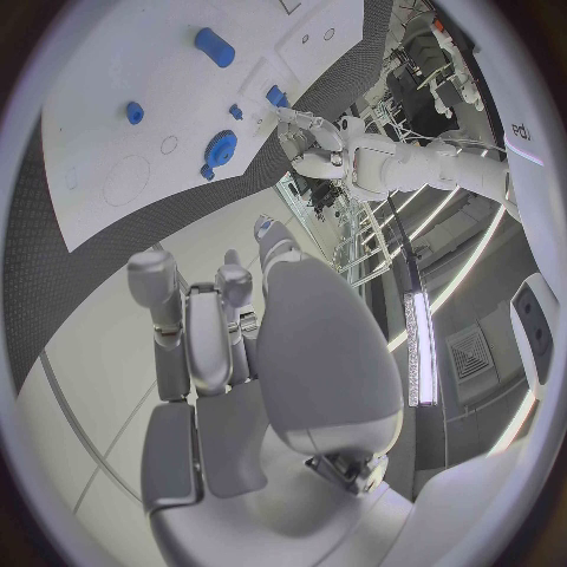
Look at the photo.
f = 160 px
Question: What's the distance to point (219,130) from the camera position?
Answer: The camera is 19.5 centimetres from point (219,130).

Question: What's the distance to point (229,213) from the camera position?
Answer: The camera is 114.9 centimetres from point (229,213).

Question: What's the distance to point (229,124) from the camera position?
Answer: The camera is 20.1 centimetres from point (229,124).

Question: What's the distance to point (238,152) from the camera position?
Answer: The camera is 29.3 centimetres from point (238,152).

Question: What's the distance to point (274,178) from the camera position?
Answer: The camera is 69.6 centimetres from point (274,178).

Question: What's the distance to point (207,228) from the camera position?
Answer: The camera is 104.3 centimetres from point (207,228).

